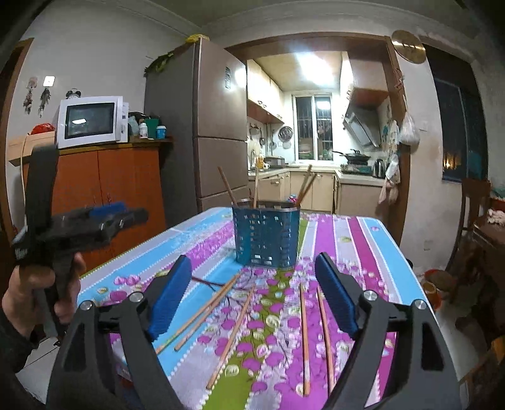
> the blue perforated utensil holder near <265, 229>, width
Approximately 13.9 cm.
